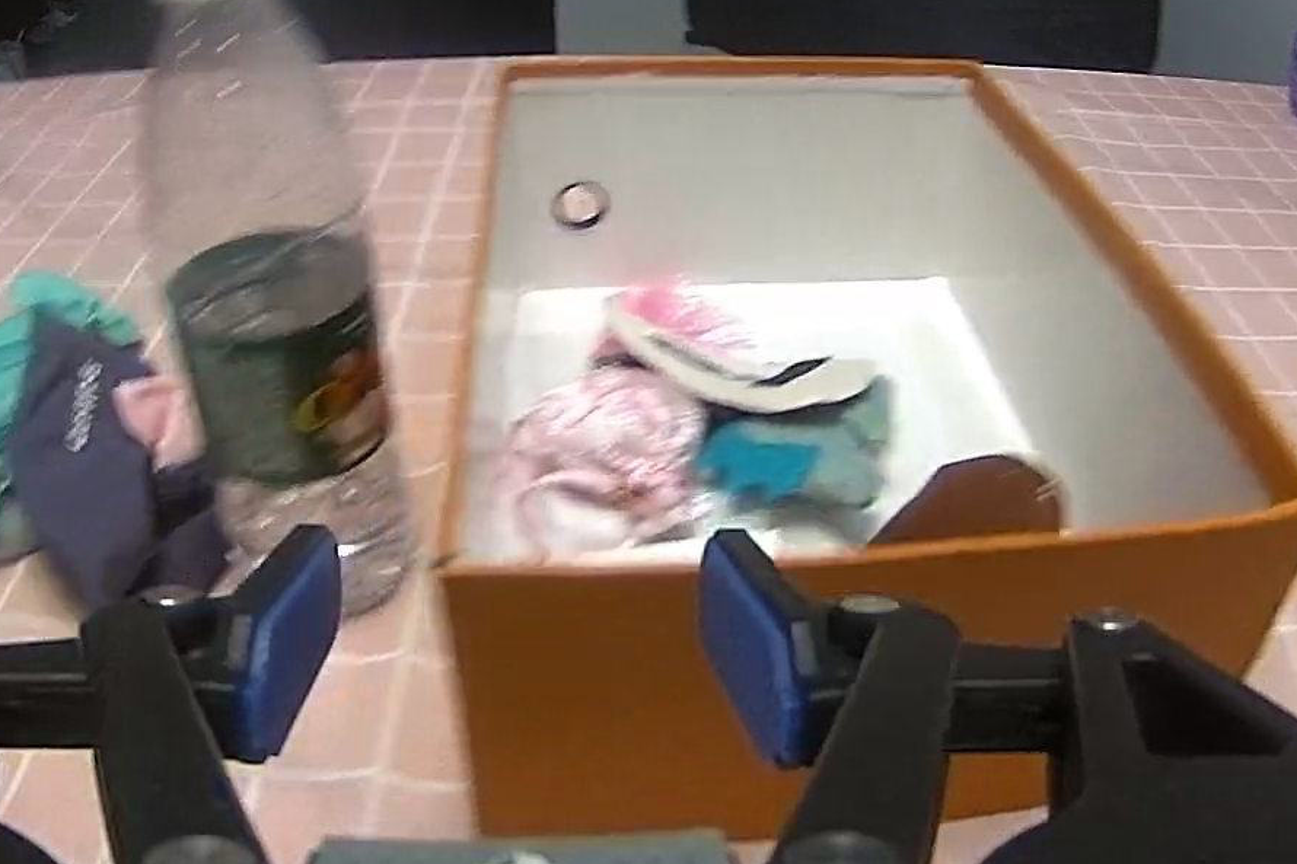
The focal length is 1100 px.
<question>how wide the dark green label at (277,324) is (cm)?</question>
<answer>5.6 centimeters</answer>
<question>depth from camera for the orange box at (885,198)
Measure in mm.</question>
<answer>499 millimeters</answer>
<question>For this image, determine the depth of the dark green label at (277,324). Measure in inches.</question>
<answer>11.5 inches</answer>
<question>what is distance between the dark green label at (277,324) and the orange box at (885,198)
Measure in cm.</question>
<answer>31.8 centimeters</answer>
